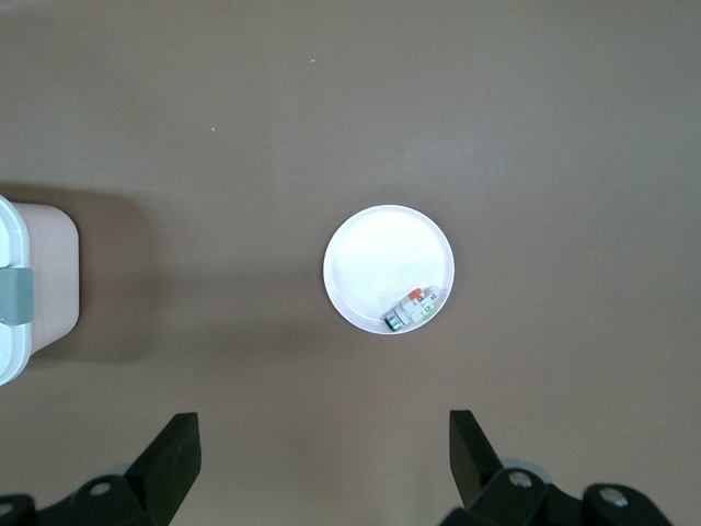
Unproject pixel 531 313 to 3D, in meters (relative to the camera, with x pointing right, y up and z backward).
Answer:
(0.261, -0.072, -0.617)

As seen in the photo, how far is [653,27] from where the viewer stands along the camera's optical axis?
0.564m

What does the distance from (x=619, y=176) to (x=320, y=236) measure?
1.408 feet

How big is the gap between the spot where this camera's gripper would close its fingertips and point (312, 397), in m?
0.500

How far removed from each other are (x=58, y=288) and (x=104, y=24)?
368 mm

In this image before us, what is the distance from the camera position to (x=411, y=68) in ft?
1.897

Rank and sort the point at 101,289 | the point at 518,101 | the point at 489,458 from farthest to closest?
the point at 101,289
the point at 518,101
the point at 489,458

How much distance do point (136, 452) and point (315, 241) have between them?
0.438m

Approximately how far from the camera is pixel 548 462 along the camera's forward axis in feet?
2.120

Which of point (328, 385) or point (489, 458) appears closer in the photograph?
point (489, 458)

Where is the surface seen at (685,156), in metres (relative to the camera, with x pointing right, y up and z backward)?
(0.462, 0.151, -0.584)

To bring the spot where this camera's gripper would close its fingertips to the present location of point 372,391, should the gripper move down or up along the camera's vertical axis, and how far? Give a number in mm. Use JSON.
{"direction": "down", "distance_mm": 131}

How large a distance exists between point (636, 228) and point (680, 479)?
1.296 feet

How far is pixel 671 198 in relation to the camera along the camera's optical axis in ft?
1.940

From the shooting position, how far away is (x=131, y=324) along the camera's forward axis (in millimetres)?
633

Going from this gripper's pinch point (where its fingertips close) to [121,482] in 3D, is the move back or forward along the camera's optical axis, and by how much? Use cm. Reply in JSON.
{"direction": "back", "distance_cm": 5.8}

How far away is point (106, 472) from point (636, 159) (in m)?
0.923

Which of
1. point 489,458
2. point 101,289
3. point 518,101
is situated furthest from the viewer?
point 101,289

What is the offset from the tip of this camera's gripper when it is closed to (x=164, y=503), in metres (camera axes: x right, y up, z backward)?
(-0.043, -0.009, 0.043)

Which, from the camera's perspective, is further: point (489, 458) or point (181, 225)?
point (181, 225)

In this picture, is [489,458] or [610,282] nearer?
[489,458]

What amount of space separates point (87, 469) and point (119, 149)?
50.2cm

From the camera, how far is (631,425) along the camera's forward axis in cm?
63.5

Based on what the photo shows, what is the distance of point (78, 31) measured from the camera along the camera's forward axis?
58.2 cm

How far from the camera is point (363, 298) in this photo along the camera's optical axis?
2.023ft

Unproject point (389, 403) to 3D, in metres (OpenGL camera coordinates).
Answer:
(0.055, -0.210, -0.640)

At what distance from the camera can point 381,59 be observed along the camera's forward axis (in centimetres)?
57.8
